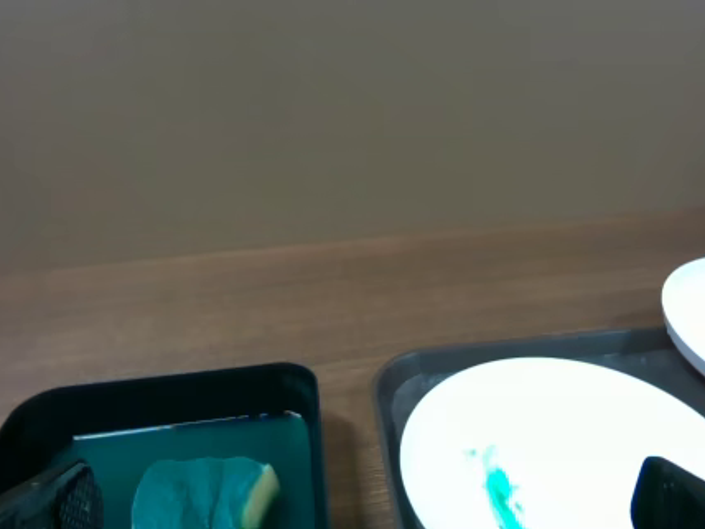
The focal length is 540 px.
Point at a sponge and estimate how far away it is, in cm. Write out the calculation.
Location: (205, 496)
Opposite edges: (132, 525), (259, 525)
Apparent size = 259 - 132 = 127 px
Actual size: about 6.0 cm
Depth = focal length * actual size / apparent size = 540 * 6.0 / 127 = 25.5 cm
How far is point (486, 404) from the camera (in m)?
0.35
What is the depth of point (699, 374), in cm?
38.4
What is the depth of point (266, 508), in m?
0.28
